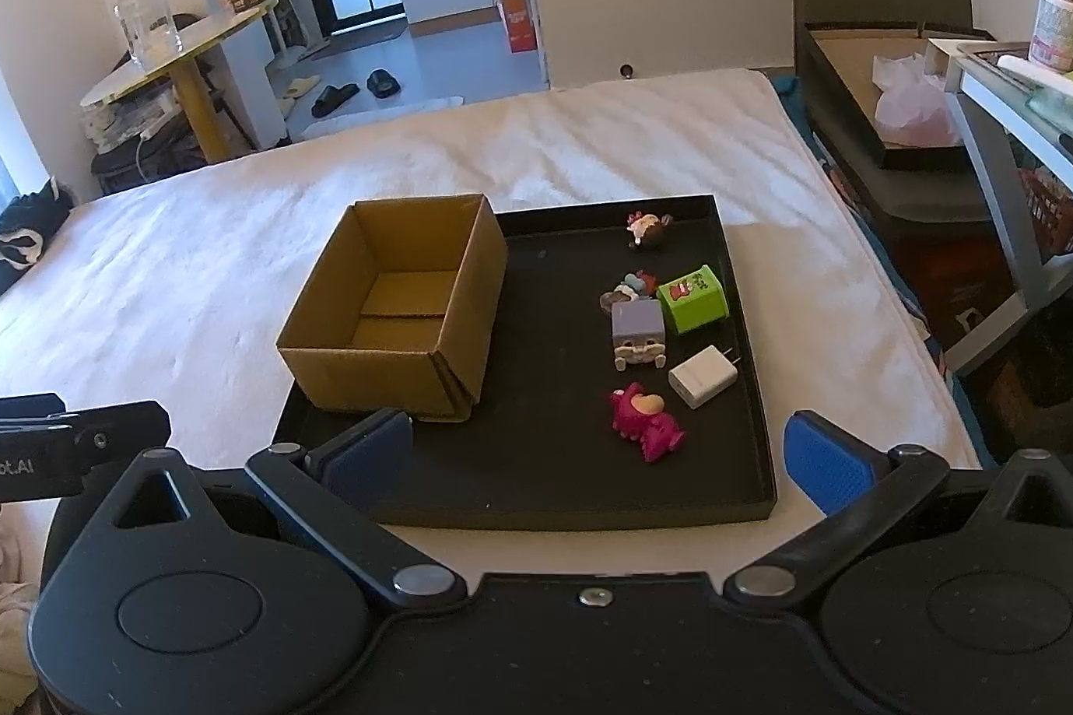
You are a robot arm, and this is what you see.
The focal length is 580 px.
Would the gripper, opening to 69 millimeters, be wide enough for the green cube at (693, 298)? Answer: yes
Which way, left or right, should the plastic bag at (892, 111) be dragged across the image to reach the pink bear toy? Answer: left
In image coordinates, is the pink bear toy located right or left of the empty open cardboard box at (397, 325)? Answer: right
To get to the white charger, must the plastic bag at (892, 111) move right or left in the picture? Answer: left
